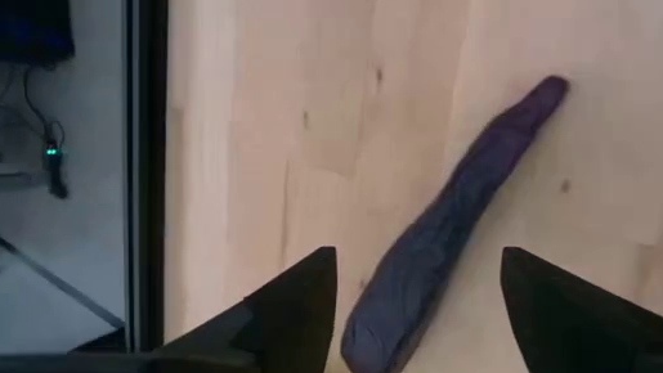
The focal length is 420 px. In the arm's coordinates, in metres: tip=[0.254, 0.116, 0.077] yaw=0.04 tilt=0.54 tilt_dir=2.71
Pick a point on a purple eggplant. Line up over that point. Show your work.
Purple eggplant: pixel (451, 239)
Where the gripper would land: (507, 214)
Gap right in the image ≈ -0.018 m
Gap up in the image ≈ -0.008 m
Image right, in the arm's axes = (cos(yaw), sin(yaw)) = (cos(0.04), sin(0.04)) = (0.999, 0.040)
Image up, in the arm's axes = (-sin(yaw), cos(yaw)) = (-0.040, 0.999)
Move = gap right * image right + gap up * image up = -0.018 * (0.999, 0.040) + (-0.008) * (-0.040, 0.999) = (-0.018, -0.009) m
Goal = tip + move = (0.254, 0.116) + (-0.018, -0.009) = (0.236, 0.107) m
Length of the move = sqrt((-0.018)^2 + (-0.009)^2) = 0.02012 m
Already lined up (within 0.02 m)? 0.02012 >= 0.02, so no
